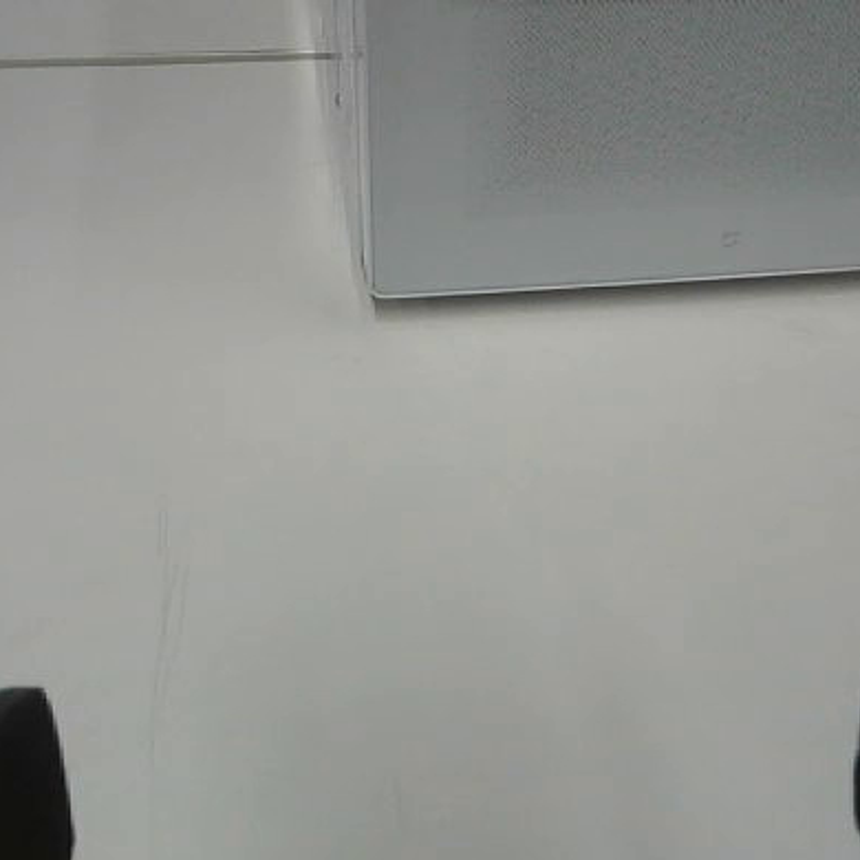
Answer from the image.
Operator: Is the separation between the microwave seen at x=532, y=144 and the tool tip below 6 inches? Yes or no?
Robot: no
